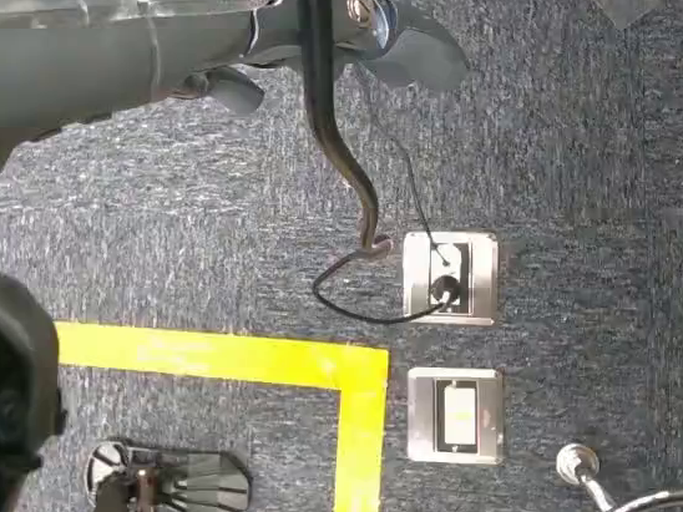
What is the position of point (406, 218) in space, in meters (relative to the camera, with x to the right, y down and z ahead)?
(0.085, -0.049, 0.696)

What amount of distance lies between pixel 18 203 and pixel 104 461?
406 millimetres

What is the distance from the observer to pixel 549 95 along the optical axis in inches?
26.33

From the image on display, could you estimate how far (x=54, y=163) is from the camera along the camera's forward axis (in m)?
0.793

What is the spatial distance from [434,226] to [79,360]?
0.545 m

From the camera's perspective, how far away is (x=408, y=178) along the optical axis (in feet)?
2.286

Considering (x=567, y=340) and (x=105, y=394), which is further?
(x=105, y=394)

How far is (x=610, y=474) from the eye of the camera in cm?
64.6

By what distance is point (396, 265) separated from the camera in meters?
0.696

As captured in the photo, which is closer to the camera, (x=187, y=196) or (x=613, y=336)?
(x=613, y=336)

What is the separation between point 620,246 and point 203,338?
55.2 centimetres

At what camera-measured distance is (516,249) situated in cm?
67.0

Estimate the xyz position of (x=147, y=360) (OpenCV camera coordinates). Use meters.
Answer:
(-0.275, 0.148, 0.755)

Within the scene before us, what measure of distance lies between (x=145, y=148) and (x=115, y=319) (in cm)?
25.1

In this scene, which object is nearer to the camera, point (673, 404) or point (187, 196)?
point (673, 404)

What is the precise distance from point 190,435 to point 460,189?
496 mm

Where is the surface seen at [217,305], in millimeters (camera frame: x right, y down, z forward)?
(-172, 69, 739)

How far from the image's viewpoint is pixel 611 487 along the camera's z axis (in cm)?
64.5

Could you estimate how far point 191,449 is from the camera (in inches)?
29.06

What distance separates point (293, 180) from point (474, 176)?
0.238 meters

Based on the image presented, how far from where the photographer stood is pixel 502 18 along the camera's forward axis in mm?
682
